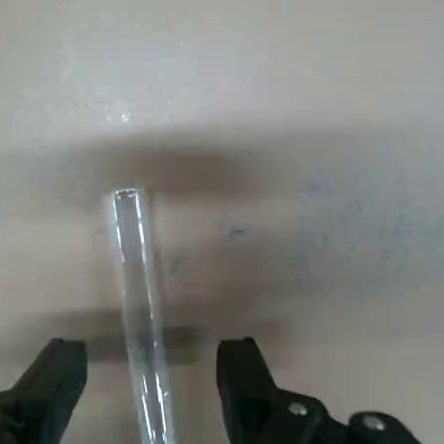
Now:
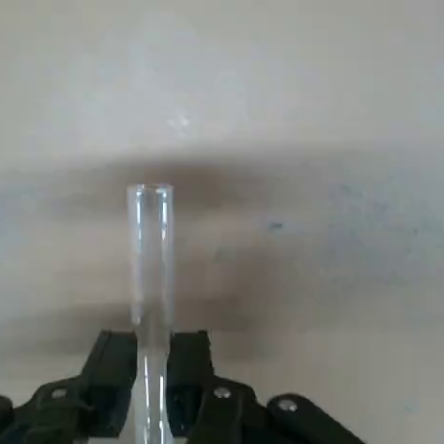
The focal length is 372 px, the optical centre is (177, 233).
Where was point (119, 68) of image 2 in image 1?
[42, 56]
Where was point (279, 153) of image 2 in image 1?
[236, 150]
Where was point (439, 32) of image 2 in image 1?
out of view
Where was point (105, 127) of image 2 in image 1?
[30, 126]
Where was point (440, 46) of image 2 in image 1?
[419, 16]
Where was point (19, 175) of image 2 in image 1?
out of view
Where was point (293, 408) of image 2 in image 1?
on the gripper
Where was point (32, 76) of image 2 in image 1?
out of view
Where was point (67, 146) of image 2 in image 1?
out of view
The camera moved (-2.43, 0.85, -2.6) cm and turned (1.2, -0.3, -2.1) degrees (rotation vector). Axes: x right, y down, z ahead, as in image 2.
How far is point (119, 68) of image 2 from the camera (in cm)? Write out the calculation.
Same point in image 1: (42, 56)
Lens distortion: small
With the camera's turn undone = (42, 56) rotated by (-1.2, 0.3, 2.1) degrees = (52, 61)
Disparity in x = 52 - 119 = -67 px
Pixels from centre = 52 - 177 = -125 px
Depth = (focal length * move right - pixels from centre * move ahead) / disparity = (372 * (-2.43) - (-125) * (-2.6)) / (-67) = (-903.96 - 325) / (-67) = -1228.96 / (-67) = 18.3 cm
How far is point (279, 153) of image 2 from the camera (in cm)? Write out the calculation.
Same point in image 1: (236, 150)
Lens distortion: small
With the camera's turn undone = (236, 150) rotated by (-1.2, 0.3, 2.1) degrees = (241, 160)
Disparity in x = 241 - 279 = -38 px
Pixels from centre = 241 - 177 = 64 px
Depth = (focal length * move right - pixels from centre * move ahead) / disparity = (372 * (-2.43) - 64 * (-2.6)) / (-38) = (-903.96 - (-166.4)) / (-38) = -737.56 / (-38) = 19.4 cm
